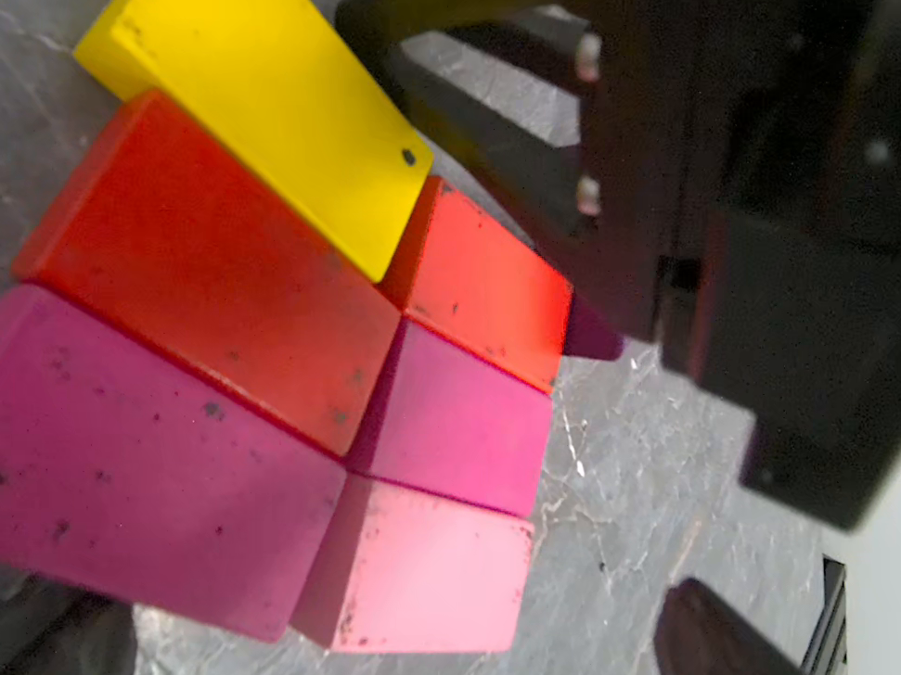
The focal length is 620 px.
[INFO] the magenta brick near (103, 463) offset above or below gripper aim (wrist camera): 1 inch up
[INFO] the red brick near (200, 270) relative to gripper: 1 inch left / 2 inches up / 1 inch forward
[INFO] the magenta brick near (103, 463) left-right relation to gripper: left
